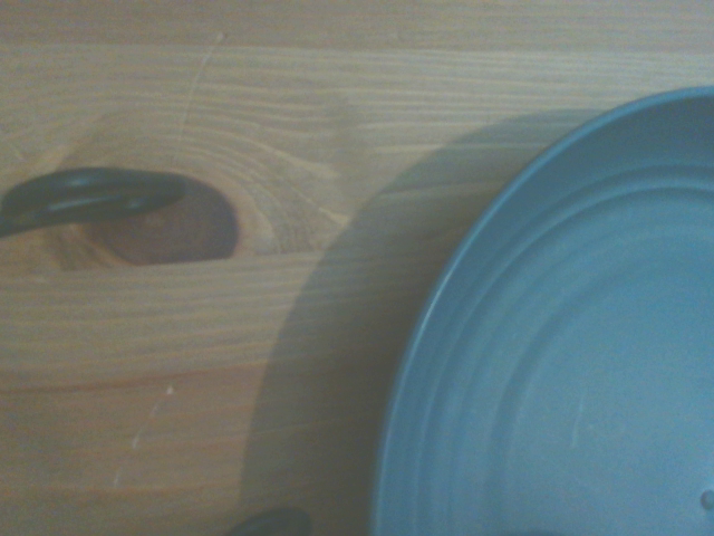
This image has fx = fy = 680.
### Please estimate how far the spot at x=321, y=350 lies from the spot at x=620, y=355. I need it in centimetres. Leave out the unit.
7.4

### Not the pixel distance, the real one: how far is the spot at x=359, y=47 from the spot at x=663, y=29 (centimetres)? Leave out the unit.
8.6

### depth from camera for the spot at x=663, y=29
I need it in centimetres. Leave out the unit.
18.2

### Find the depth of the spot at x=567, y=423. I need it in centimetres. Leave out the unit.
15.9

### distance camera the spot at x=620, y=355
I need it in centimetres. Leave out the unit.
16.5

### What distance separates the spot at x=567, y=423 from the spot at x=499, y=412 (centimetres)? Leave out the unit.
1.9

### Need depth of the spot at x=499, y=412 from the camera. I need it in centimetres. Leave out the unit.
15.2

